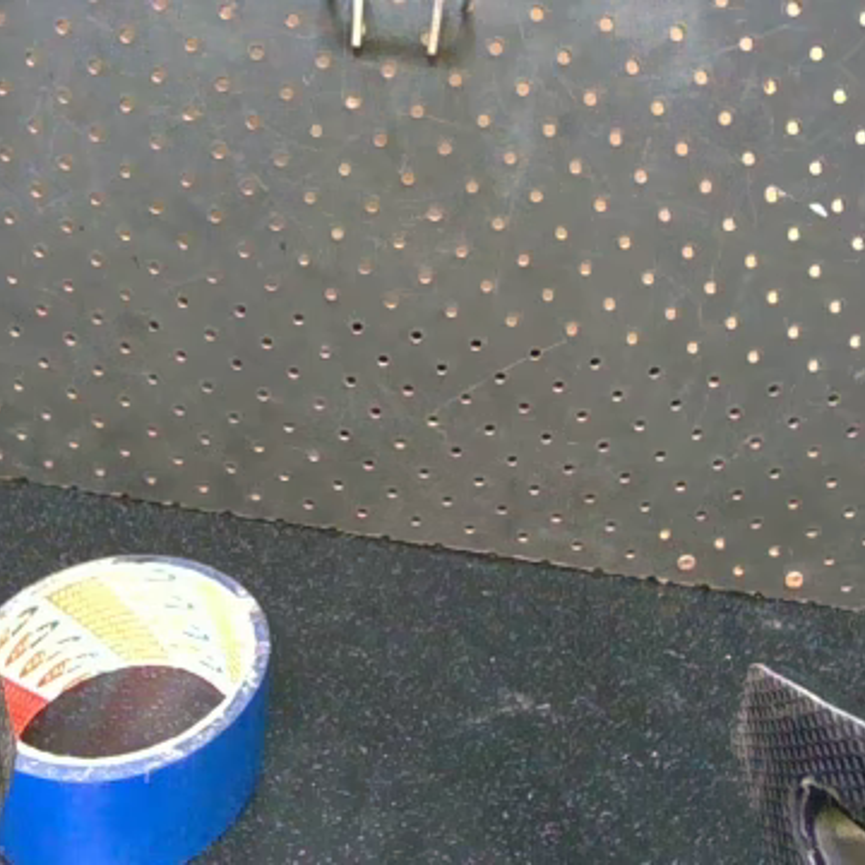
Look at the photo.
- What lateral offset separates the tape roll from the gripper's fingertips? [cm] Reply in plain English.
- My estimate is 9.4 cm to the left.
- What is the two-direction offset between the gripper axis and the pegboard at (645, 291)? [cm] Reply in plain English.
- Move the gripper 10.5 cm to the right and 2.5 cm down.
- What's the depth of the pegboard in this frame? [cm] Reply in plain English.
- Close to 32.0 cm.
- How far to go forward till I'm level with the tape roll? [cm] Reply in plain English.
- It's 14.2 cm.
